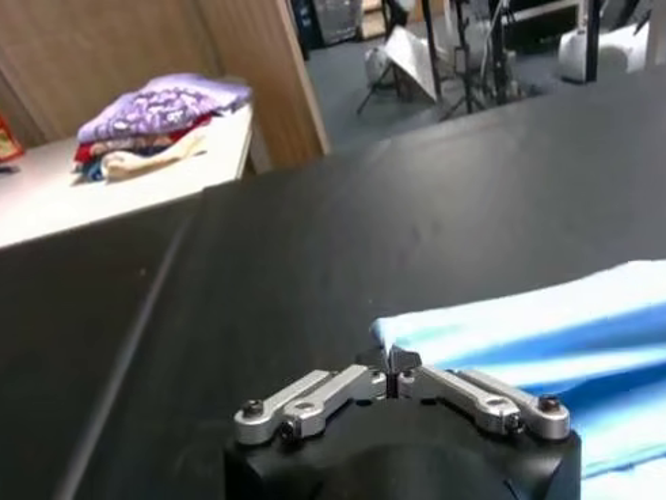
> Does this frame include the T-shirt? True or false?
True.
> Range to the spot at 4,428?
32.0 centimeters.
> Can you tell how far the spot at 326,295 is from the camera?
34.1 centimeters.
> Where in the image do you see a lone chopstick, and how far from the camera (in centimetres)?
No lone chopstick in view.
